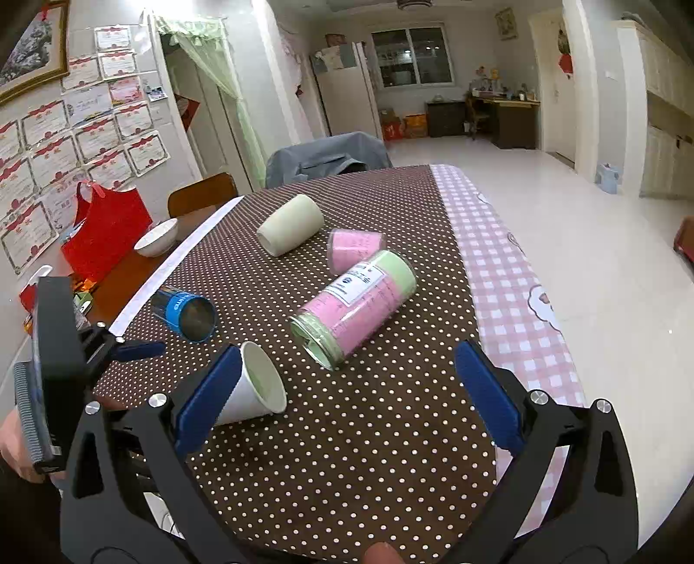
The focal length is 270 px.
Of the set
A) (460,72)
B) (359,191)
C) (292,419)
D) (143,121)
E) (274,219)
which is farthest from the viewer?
(460,72)

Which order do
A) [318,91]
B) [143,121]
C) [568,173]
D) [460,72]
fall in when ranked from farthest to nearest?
[460,72] → [318,91] → [568,173] → [143,121]

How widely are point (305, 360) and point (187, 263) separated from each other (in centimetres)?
43.0

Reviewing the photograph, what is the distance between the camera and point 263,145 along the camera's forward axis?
2.212 metres

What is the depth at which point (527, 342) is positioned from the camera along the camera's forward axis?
223 millimetres

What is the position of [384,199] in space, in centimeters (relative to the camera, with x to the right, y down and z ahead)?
(7.9, -14.5, 55.4)

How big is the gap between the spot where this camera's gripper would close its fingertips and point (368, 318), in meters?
0.122

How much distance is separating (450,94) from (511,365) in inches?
198.84

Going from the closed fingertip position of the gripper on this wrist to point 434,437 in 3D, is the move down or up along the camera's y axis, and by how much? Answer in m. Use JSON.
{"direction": "down", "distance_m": 0.102}

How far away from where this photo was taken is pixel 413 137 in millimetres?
4149

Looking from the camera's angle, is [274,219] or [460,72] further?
[460,72]

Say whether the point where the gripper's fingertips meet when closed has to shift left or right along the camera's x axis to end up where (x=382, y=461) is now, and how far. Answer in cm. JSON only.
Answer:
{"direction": "right", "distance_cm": 2.7}

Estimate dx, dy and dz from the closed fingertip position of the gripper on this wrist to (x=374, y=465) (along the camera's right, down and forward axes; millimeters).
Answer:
(20, 122, 43)

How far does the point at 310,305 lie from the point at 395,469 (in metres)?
0.165

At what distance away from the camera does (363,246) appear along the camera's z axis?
1.106 feet

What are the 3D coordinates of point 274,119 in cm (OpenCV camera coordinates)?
(-65.6, -132.9, 208.2)

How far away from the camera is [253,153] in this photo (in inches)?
86.55

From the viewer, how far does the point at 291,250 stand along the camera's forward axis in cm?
46.9

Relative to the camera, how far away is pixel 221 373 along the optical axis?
91mm

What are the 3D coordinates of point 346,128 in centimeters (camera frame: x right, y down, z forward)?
(-1.0, -199.2, 346.9)

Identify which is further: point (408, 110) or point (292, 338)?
point (408, 110)

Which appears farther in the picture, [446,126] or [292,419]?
[446,126]

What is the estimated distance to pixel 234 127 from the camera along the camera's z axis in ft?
6.699

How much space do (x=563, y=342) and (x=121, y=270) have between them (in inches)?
42.46

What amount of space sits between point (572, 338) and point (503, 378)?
127.6 centimetres

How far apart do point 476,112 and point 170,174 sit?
13.305ft

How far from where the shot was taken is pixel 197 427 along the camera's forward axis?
67mm
